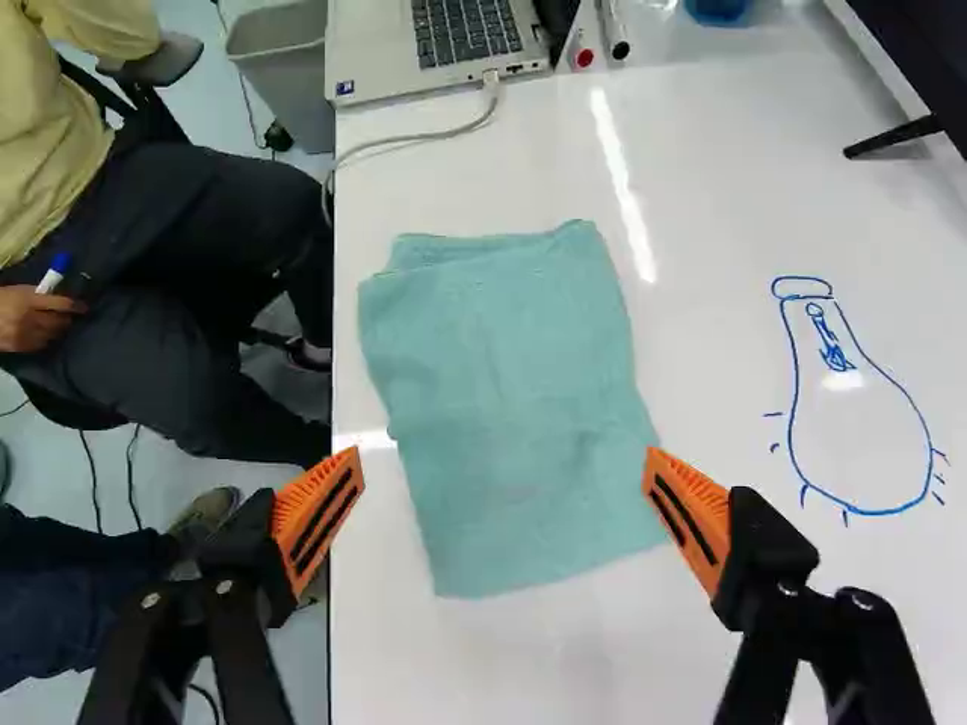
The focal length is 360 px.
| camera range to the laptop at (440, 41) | 36.1 cm |
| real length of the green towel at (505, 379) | 24.3 cm |
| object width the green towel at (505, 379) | 16.8 cm |
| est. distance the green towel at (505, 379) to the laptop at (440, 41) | 37.0 cm |
